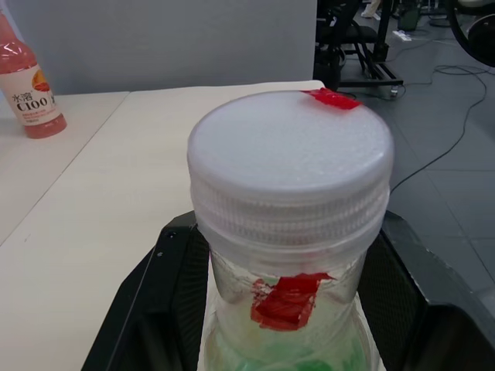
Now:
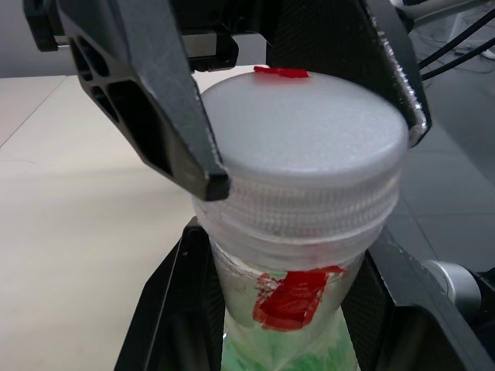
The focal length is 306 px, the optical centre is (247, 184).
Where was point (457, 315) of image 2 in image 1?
on the gripper
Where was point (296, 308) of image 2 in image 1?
on the gripper
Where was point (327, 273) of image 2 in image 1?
on the gripper
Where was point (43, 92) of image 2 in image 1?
[109, 103]
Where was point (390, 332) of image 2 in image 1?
on the gripper
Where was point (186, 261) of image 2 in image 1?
on the gripper
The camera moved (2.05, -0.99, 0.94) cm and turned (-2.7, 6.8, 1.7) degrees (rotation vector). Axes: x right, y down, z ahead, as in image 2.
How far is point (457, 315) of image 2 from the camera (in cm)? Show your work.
Match in image 1: it moves with the camera, so can't triangulate
Depth by eye ≈ 5.4 cm
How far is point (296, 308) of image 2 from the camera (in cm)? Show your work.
Match in image 1: it moves with the camera, so can't triangulate
Depth by eye ≈ 6.1 cm
